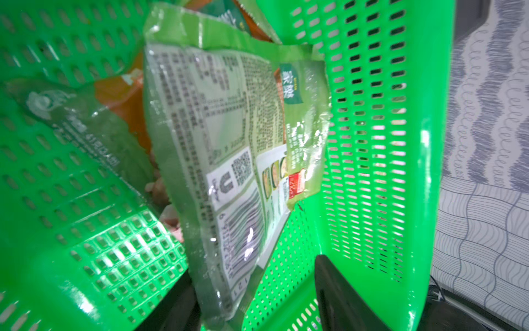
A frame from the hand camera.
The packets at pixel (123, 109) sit 9.8 cm from the gripper's fingertips.
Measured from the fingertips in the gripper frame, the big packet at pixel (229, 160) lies 1.3 cm to the left, 5.4 cm up and 0.6 cm forward.
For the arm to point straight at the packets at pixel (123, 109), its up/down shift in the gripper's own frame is 6.9 cm up.
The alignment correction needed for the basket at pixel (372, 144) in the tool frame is 8.6 cm to the right and 3.5 cm up.
